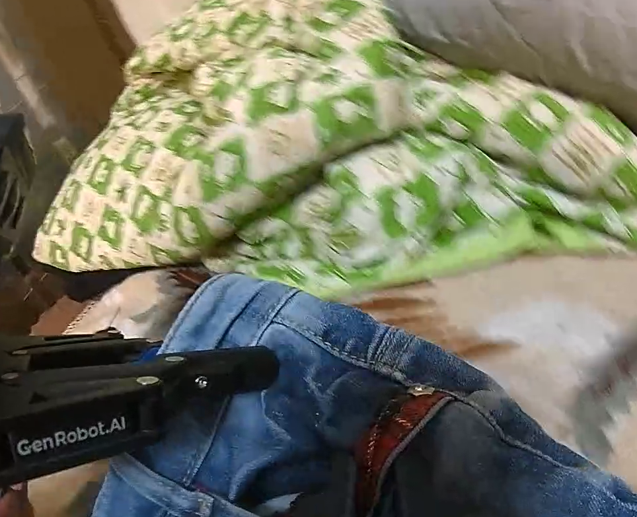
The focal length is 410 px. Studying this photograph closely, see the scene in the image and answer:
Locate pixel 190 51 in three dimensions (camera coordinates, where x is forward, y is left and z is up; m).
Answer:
(0.440, 0.161, 0.264)

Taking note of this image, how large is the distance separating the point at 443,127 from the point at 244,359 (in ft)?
0.790

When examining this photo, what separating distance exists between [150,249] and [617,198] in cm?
38.9

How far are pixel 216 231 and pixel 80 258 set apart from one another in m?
0.229

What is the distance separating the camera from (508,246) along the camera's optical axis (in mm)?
253

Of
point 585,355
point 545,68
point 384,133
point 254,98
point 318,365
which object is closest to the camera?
point 318,365

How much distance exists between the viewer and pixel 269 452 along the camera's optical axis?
0.124m

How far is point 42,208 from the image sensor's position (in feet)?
2.561

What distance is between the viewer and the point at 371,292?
0.269m

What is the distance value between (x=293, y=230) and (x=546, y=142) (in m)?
0.190

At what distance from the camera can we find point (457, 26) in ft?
0.864

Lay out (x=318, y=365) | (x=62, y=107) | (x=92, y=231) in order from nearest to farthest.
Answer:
(x=318, y=365), (x=92, y=231), (x=62, y=107)

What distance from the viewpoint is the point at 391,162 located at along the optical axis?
283mm

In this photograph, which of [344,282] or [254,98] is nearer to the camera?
[344,282]

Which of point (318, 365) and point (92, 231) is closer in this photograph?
point (318, 365)

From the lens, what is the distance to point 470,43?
10.13 inches

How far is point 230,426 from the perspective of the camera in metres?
0.130

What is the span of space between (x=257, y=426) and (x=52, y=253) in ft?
1.507

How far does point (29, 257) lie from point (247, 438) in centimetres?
90.5

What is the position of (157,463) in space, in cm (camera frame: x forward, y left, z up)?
(11.9, 5.8, -6.6)

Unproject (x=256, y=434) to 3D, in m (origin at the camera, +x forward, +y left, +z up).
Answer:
(0.128, 0.022, -0.059)

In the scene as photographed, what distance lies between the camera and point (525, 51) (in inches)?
8.83

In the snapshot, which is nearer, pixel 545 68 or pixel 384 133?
pixel 545 68
